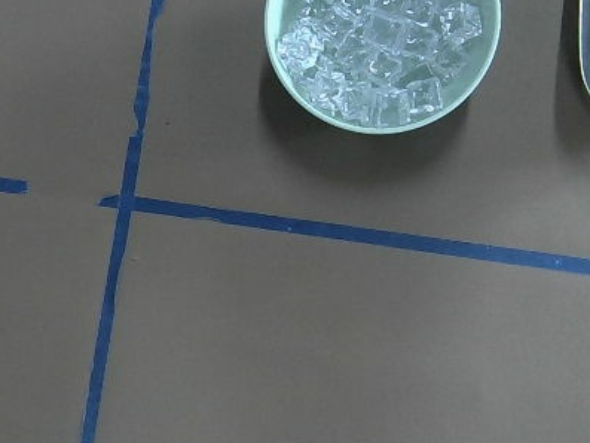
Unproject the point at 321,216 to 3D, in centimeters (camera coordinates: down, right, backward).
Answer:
(-0.4, 1.7, -45.2)

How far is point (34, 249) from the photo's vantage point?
47.0 centimetres

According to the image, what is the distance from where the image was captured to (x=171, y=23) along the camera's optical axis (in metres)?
0.466

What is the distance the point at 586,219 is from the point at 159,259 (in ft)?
0.905

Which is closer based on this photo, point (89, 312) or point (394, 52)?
point (394, 52)

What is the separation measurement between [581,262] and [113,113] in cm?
32.1

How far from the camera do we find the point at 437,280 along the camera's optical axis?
0.444 m

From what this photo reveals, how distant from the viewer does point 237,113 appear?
460mm

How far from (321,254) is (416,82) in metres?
0.126

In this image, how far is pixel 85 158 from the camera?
468 millimetres

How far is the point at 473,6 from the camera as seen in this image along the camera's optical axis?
0.407 m

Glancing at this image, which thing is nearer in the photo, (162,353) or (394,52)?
(394,52)

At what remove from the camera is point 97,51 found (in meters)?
0.470

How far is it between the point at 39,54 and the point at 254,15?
0.508 ft

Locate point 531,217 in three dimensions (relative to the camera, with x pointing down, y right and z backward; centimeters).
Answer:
(-0.3, 14.9, -44.0)

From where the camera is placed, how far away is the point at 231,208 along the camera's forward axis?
45.8cm

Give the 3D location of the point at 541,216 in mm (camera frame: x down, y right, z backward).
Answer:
(-3, 155, -440)

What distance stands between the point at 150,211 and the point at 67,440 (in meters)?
0.164

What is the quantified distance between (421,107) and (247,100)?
0.122 metres

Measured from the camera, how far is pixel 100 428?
1.512 ft
